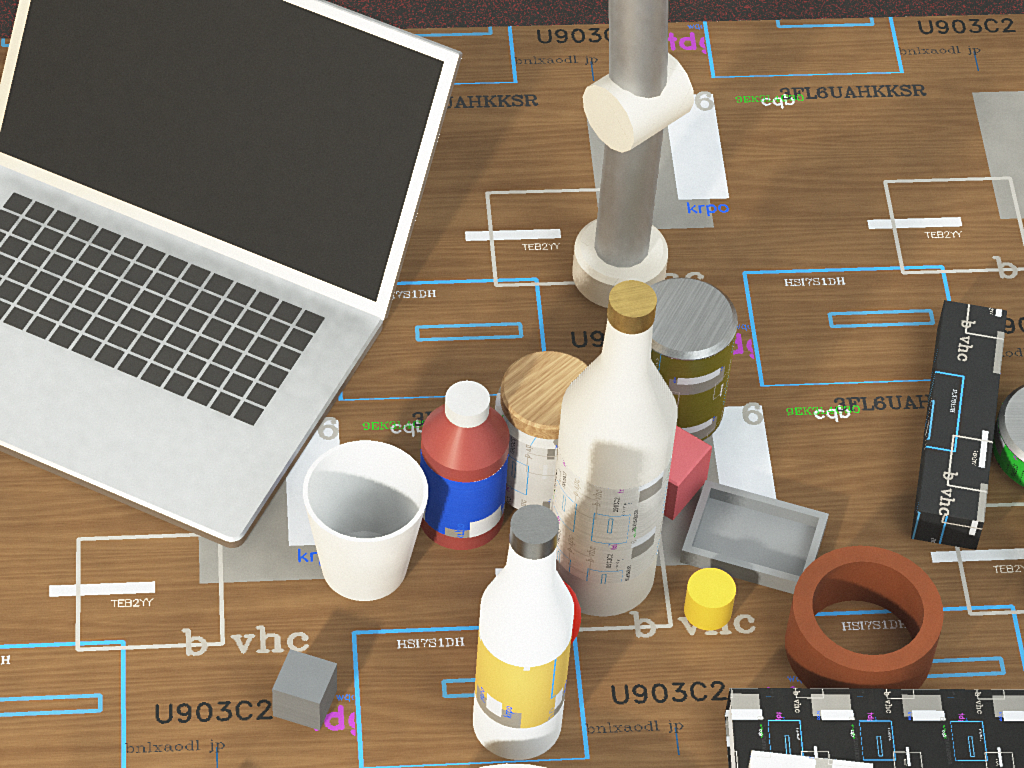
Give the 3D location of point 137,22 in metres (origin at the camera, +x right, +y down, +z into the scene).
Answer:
(-0.275, -0.266, 2.343)

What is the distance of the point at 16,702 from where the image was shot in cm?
213.8

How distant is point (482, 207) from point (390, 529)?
317 mm

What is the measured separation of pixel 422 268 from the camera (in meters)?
2.385

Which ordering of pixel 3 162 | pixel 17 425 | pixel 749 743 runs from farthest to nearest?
1. pixel 3 162
2. pixel 17 425
3. pixel 749 743

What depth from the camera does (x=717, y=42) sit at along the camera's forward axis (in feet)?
8.341

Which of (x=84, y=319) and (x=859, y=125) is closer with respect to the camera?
(x=84, y=319)

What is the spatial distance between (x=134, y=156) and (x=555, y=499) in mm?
459

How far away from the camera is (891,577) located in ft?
7.174

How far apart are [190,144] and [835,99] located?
1.702 feet

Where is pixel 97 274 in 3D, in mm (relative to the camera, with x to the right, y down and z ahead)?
(-306, -81, 2350)

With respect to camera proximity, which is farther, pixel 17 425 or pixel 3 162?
pixel 3 162

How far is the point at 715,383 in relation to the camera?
224.3 cm

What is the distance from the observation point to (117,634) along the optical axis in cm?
217.4

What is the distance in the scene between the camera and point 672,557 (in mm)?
2235

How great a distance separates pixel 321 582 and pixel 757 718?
1.052 ft

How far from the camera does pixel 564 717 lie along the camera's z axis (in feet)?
7.054
